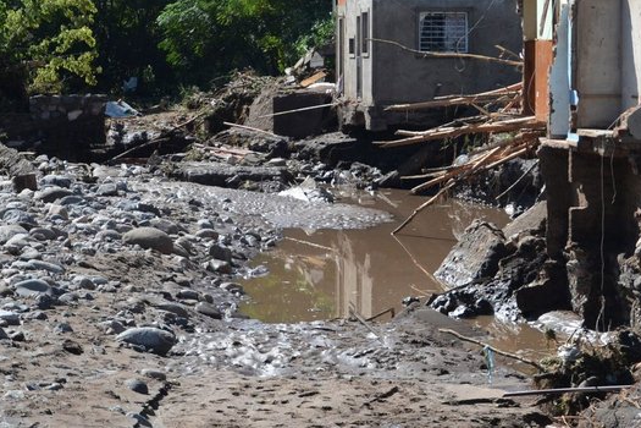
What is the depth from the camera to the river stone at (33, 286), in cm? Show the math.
Edges: (13, 286), (51, 286)
True size parallel to the image plane ~ 35.6 cm
Size in the image = 51 - 13 = 38 px
Focal length ~ 1180 px
Depth = focal length * true size / size in the image = 1180 * 35.6 / 38 = 1105.5 cm
